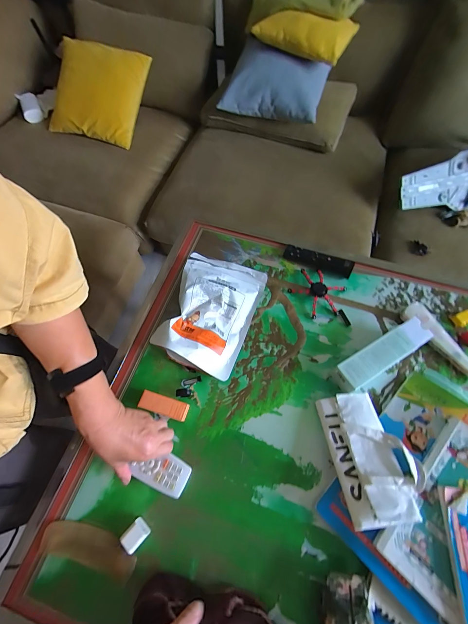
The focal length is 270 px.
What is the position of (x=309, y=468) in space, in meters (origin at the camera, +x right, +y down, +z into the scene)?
(0.126, 0.260, 0.450)

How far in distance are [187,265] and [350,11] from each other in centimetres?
123.7

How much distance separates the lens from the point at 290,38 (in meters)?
0.954

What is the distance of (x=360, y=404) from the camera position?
0.462 metres

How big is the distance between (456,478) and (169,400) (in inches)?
17.74

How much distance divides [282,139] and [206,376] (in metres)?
1.166

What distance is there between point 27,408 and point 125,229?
90.2 cm

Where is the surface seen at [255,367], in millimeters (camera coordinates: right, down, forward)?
(42, 108, 522)

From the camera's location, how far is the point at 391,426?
1.506ft

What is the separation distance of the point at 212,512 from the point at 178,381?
0.701 feet

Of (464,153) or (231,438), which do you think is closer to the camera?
(231,438)

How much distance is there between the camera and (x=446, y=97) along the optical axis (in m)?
1.082

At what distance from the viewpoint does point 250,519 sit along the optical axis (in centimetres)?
42.0

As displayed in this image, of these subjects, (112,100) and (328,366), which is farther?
(112,100)

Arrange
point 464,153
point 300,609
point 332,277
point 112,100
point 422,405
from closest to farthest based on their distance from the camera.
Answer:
point 300,609 < point 422,405 < point 332,277 < point 464,153 < point 112,100

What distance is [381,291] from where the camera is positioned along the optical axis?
590 mm

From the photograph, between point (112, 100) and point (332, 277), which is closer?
point (332, 277)

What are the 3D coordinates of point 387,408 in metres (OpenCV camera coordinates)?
(0.270, 0.170, 0.477)

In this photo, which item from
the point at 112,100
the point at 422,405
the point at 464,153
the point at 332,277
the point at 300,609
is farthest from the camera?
the point at 112,100

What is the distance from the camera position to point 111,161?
124.6cm

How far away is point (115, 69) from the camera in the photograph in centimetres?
117.9

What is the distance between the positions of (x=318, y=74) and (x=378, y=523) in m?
1.313

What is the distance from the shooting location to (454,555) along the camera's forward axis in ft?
1.143
